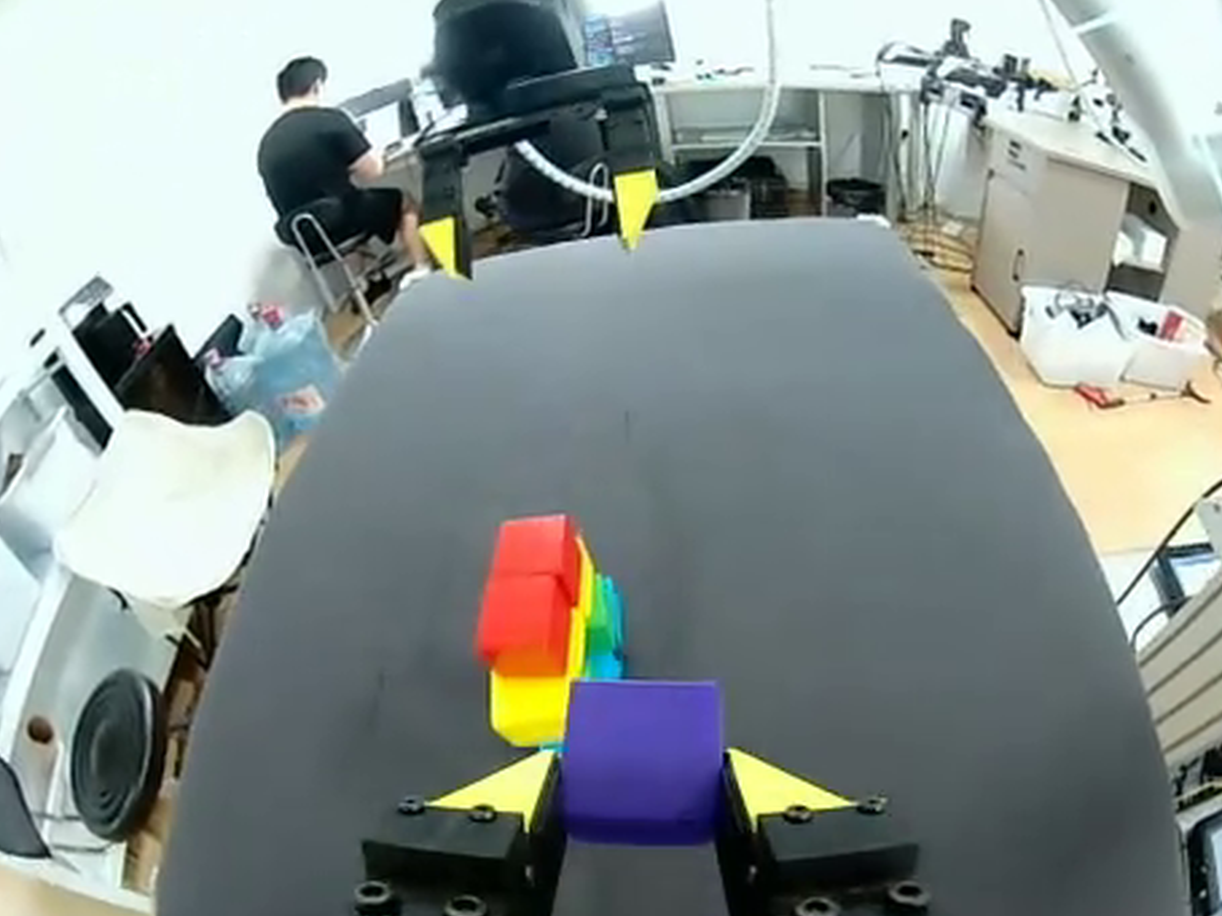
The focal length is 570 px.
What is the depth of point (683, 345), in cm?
50.3
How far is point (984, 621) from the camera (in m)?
0.30
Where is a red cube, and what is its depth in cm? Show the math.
Pixel: (525, 611)
Opposite edges: (523, 576), (523, 675)
Size in the image = 675 - 576 = 99 px
Physical size ~ 4.0 cm
Distance = focal length * physical size / size in the image = 570 * 4.0 / 99 = 23.0 cm
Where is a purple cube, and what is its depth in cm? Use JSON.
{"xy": [645, 745], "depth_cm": 10.4}
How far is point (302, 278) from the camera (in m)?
2.32
